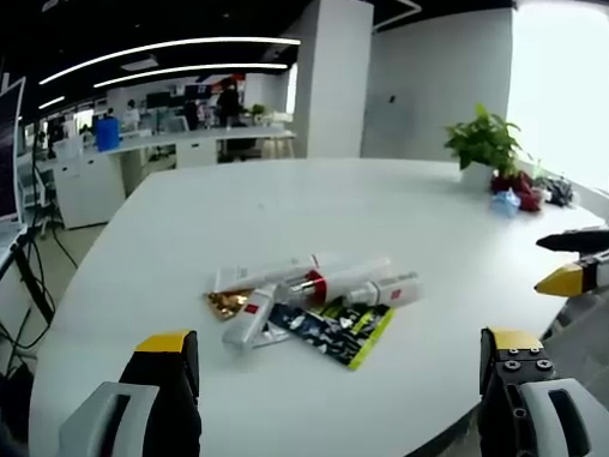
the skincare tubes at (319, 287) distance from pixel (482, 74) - 264 centimeters
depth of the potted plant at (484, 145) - 74 centimeters
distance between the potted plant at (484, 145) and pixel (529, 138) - 148 centimeters
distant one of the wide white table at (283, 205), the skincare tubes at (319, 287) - the wide white table
